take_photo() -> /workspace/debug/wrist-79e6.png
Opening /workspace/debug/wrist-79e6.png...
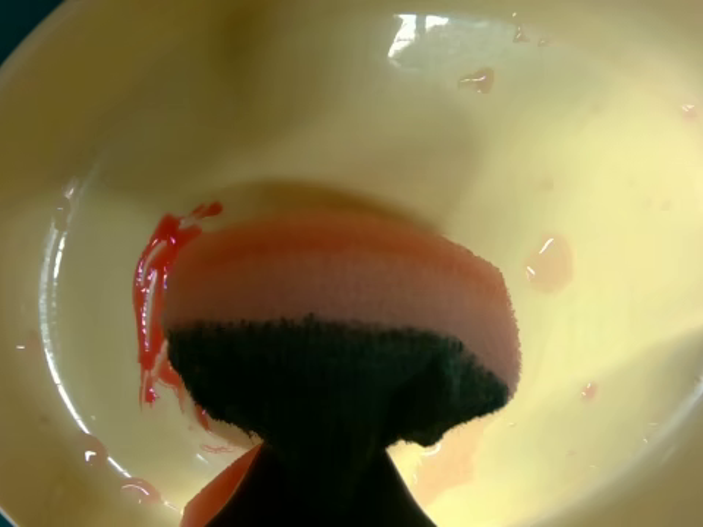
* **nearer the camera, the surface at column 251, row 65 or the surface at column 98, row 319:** surface at column 251, row 65
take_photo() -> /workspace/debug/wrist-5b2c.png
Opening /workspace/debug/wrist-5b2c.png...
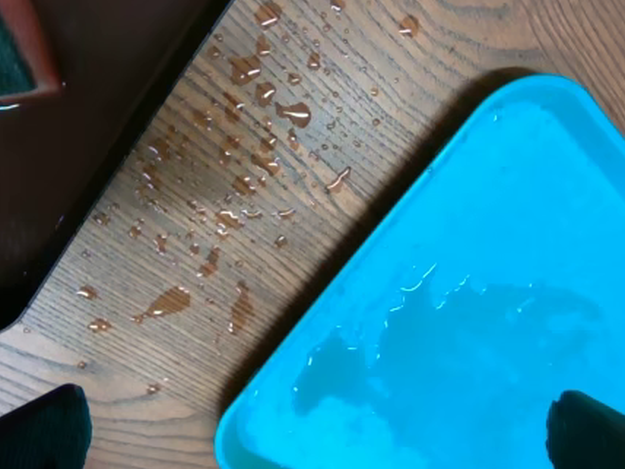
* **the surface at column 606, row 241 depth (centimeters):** 31
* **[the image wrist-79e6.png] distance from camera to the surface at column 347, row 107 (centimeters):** 9
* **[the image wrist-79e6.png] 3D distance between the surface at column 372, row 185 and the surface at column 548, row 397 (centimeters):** 8
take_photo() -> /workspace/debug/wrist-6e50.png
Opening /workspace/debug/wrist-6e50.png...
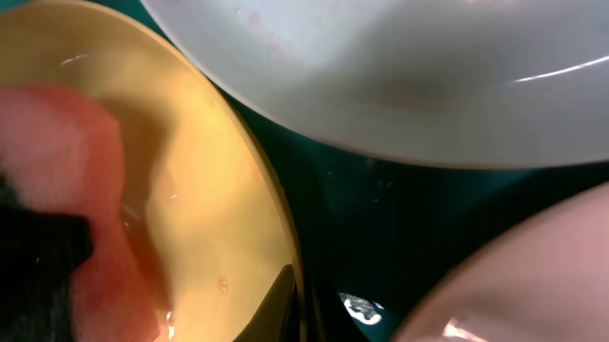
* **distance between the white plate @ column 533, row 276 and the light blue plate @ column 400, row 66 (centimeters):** 6
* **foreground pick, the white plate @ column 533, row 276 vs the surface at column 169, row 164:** white plate @ column 533, row 276
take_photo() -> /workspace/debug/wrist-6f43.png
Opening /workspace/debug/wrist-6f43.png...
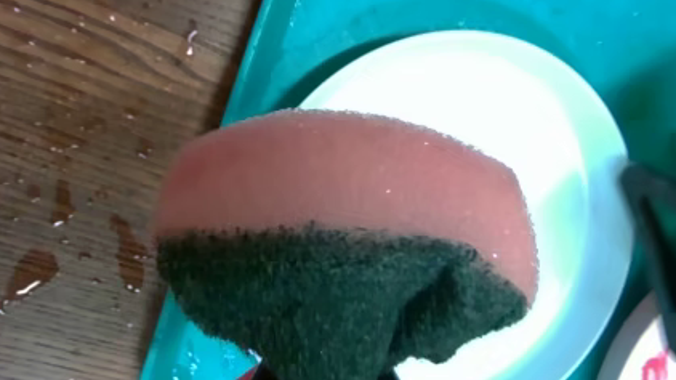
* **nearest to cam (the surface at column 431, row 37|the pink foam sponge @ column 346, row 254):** pink foam sponge @ column 346, row 254
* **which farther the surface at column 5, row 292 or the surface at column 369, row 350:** surface at column 5, row 292
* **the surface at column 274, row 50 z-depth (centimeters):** 21
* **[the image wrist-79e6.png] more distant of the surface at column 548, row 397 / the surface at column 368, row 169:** surface at column 548, row 397
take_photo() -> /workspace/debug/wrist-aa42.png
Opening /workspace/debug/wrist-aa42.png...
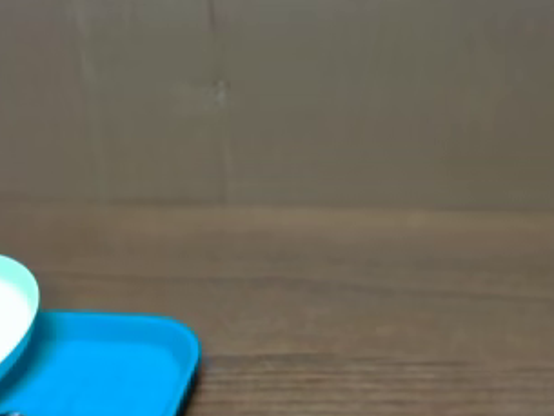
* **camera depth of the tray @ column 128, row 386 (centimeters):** 38
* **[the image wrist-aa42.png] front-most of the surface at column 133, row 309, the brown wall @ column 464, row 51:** surface at column 133, row 309
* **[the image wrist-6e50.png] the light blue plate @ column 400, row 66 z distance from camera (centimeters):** 8
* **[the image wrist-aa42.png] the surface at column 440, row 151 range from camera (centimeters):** 59
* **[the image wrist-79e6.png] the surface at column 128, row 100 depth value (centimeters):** 8
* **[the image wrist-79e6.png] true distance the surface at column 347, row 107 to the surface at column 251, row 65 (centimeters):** 2
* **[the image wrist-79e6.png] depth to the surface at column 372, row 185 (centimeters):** 9
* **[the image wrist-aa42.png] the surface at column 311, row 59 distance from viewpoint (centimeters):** 57
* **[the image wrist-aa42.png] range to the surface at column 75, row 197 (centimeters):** 68
